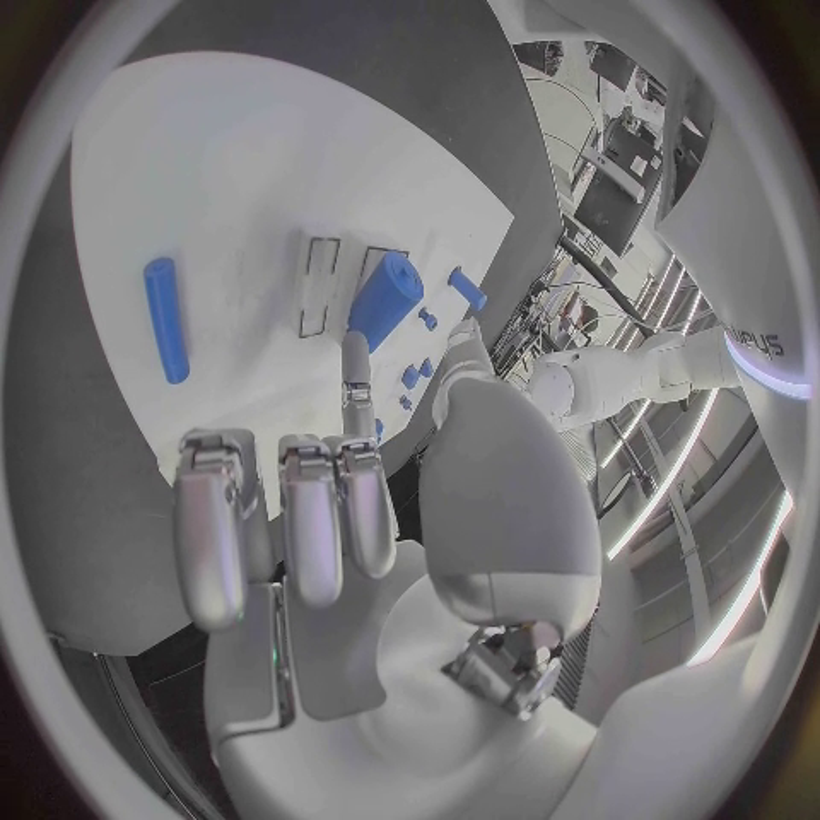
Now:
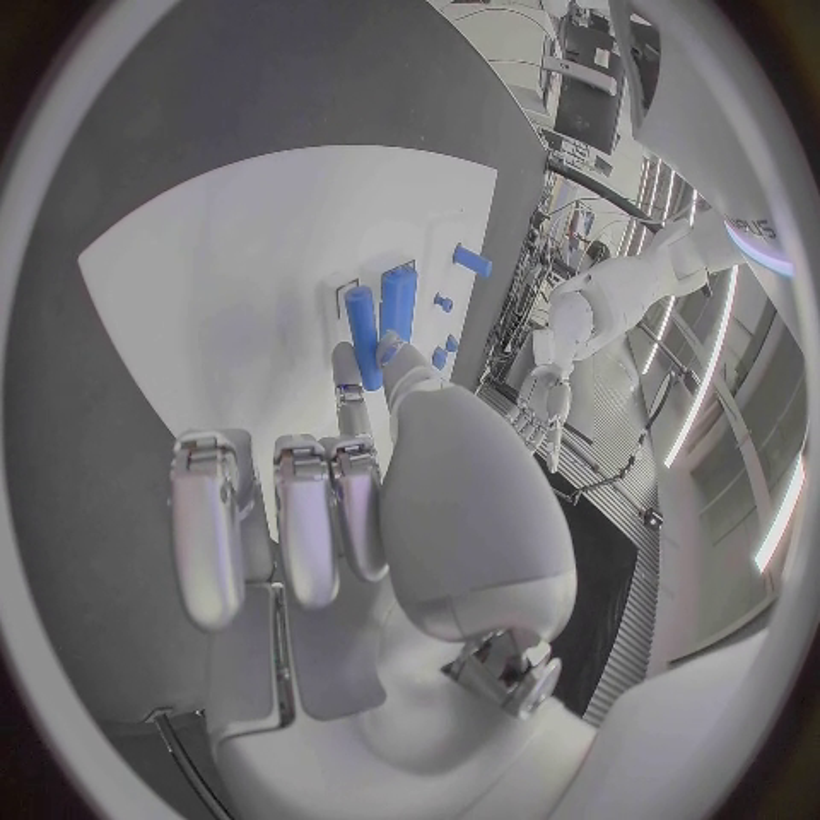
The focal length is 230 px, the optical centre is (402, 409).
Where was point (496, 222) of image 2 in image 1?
[499, 268]
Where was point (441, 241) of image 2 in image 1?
[441, 256]
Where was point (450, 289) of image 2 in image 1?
[438, 308]
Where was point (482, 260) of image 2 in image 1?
[479, 292]
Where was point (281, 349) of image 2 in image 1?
[238, 281]
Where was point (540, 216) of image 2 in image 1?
[541, 285]
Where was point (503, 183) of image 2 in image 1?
[515, 232]
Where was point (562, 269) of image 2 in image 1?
[548, 345]
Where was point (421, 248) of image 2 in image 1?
[419, 250]
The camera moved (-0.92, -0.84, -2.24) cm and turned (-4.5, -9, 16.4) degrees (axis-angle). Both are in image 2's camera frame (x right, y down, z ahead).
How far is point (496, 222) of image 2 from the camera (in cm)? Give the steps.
In image 1: (499, 268)
Lens distortion: too large to triangulate
Estimated depth ≈ 31.5 cm
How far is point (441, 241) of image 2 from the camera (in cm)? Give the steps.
In image 1: (441, 256)
Lens distortion: too large to triangulate
Estimated depth ≈ 20.9 cm
